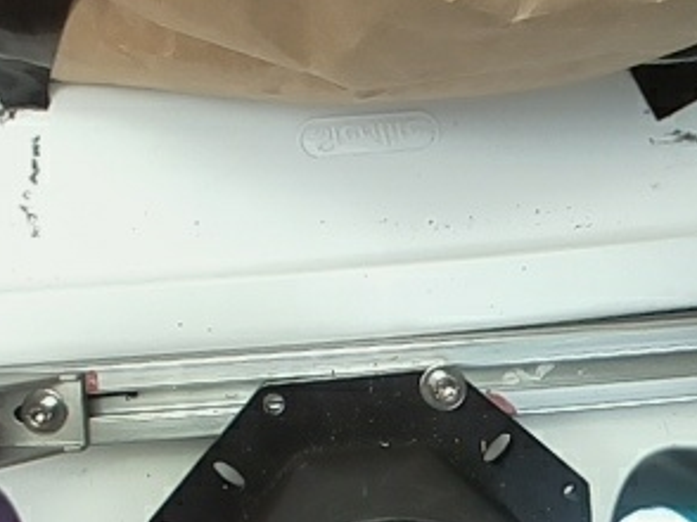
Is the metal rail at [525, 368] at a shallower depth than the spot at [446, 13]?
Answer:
No
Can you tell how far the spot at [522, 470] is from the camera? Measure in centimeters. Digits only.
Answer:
28
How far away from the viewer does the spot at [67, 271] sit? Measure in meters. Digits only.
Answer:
0.28
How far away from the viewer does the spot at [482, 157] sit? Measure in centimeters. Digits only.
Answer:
29
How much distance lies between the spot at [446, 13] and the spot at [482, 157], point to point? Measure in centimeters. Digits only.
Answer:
13
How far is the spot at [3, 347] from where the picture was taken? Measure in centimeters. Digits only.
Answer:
28
